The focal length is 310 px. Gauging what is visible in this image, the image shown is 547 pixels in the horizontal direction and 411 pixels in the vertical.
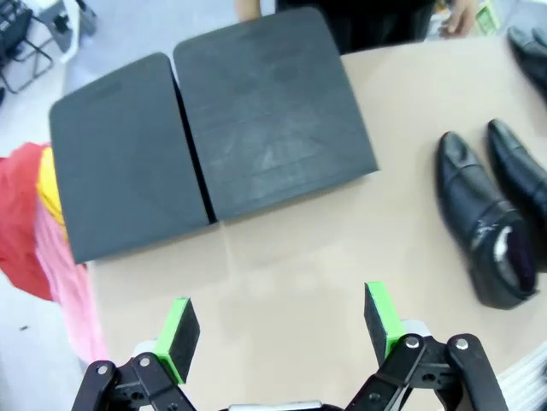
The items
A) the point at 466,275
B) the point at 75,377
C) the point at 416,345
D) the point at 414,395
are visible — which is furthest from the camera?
the point at 75,377

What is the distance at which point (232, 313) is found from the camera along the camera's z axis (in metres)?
0.405

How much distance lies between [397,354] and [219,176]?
12.52 inches

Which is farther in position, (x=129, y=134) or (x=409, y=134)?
(x=409, y=134)

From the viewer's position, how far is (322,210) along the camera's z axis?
428 millimetres

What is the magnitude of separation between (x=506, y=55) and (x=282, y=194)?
57.9 centimetres

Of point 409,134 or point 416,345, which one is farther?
point 409,134

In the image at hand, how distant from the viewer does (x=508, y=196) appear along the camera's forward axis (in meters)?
0.389

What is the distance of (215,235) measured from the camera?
0.431 meters

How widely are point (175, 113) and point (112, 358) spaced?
37.6 cm

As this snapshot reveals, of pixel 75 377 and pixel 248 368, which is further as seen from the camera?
pixel 75 377

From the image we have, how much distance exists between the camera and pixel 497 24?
1083 millimetres

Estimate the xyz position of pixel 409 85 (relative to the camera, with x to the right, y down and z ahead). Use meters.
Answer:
(0.227, -0.212, 0.461)

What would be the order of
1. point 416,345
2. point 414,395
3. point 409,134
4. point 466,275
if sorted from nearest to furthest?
1. point 416,345
2. point 414,395
3. point 466,275
4. point 409,134

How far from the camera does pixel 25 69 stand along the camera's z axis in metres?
1.826

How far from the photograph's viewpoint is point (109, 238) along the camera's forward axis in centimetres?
37.2

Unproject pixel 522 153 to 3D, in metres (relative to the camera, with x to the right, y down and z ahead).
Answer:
(0.380, -0.088, 0.362)

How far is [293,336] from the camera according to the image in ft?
1.288

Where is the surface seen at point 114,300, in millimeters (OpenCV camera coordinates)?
(-247, 138, 419)

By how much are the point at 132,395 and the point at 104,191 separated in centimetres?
34.7

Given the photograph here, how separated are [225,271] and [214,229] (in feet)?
0.206

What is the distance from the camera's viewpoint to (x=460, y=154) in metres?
0.392

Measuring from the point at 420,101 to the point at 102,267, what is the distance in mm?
581
